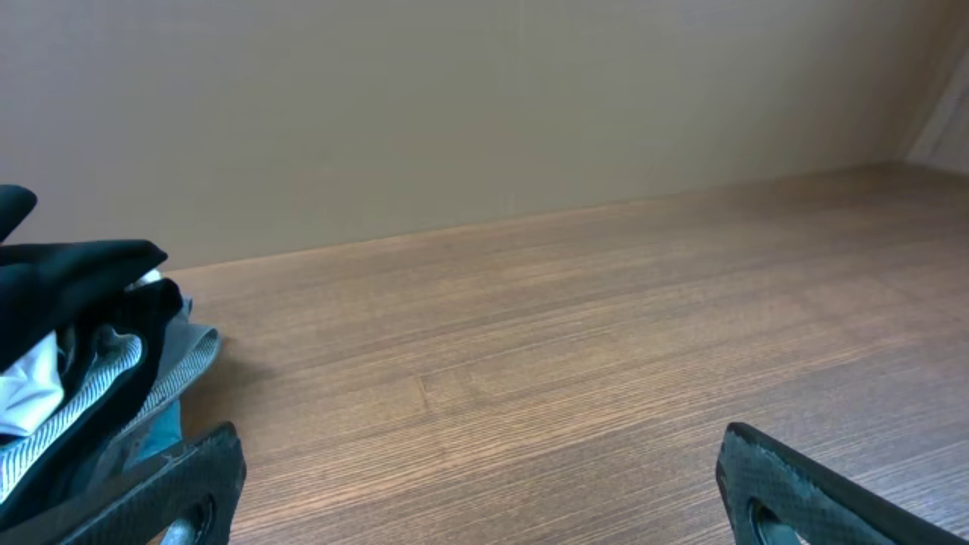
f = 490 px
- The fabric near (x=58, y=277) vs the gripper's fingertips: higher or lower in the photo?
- higher
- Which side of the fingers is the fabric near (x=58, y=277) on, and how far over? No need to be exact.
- left by 22 cm
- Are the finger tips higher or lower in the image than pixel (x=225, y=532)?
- higher
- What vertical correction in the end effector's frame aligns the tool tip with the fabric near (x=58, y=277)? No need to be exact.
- down by 4 cm
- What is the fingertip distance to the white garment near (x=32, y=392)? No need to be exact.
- 26 cm
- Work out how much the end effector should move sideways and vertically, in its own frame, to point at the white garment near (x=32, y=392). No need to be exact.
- left by 22 cm, down by 8 cm
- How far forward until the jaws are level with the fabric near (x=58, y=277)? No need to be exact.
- 16 cm
